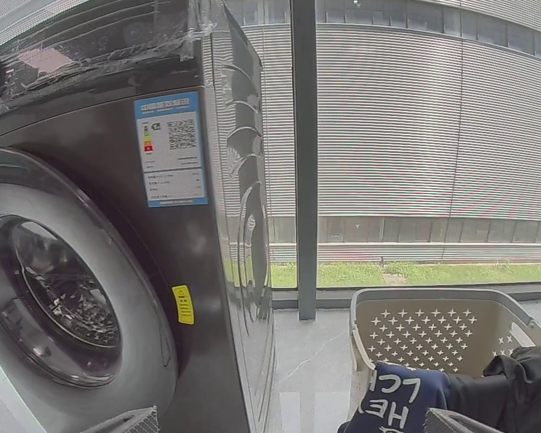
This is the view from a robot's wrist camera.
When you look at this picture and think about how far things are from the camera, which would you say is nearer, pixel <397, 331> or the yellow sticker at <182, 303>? The yellow sticker at <182, 303> is nearer the lens.
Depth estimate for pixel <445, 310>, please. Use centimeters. Roughly 56.9 cm from the viewpoint.
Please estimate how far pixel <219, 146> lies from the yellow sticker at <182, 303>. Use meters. Looks like 0.187 m.
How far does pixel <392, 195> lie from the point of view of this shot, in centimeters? It's 107.8 cm away.
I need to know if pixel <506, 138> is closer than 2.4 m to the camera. Yep.
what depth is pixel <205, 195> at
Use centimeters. The camera is 29.3 cm from pixel <205, 195>.
